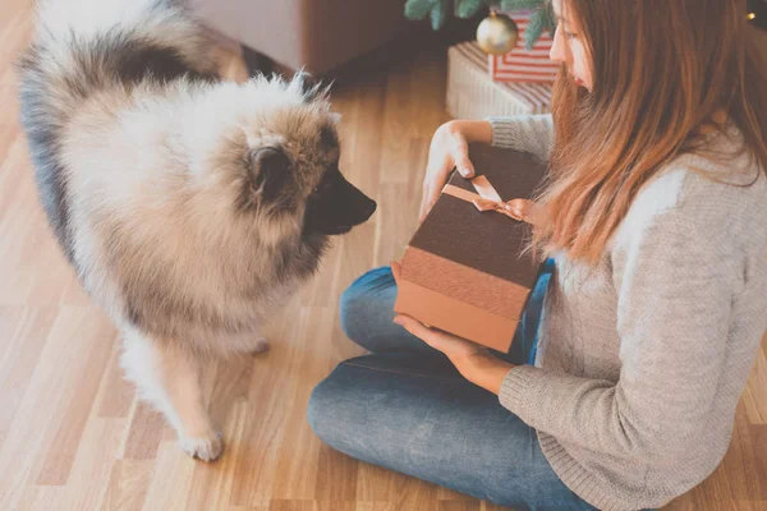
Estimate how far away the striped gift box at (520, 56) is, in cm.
196.8
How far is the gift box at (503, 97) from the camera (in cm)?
207.4
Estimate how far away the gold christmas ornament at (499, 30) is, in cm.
175.9
